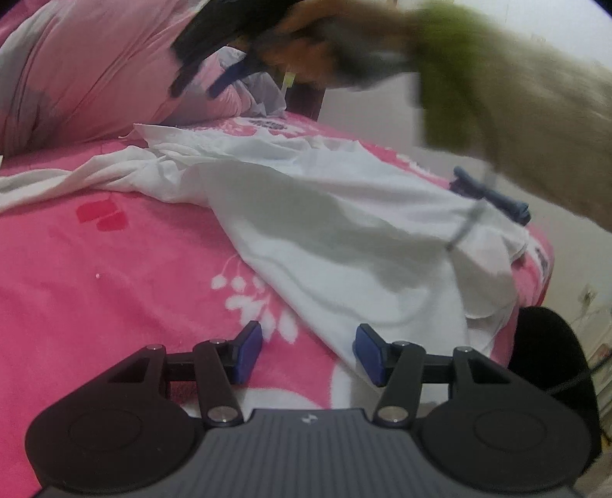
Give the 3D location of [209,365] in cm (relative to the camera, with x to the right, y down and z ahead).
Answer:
(-3.1, 3.7, 8.1)

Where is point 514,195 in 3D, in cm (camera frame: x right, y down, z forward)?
(103.0, -27.2, 111.2)

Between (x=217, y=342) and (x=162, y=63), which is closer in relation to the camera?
(x=217, y=342)

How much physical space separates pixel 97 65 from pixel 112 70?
0.105 feet

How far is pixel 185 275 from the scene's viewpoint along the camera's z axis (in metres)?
0.18

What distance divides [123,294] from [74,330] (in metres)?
0.04

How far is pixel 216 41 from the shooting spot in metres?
0.18

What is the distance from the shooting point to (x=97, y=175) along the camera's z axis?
246mm

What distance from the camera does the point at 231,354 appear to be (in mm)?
99

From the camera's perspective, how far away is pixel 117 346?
4.64 inches

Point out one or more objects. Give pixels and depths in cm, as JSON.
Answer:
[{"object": "bed", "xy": [93, 292], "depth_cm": 14.1}, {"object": "white garment", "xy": [344, 237], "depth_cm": 21.9}]

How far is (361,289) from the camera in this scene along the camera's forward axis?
184 millimetres

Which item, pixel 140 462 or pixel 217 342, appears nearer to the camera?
pixel 140 462

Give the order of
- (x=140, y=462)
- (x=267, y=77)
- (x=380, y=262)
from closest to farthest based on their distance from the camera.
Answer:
(x=140, y=462) → (x=380, y=262) → (x=267, y=77)

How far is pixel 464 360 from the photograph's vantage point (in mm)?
79

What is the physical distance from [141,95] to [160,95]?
0.141 ft

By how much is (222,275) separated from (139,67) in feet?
1.49

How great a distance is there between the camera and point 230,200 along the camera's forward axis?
0.758 ft
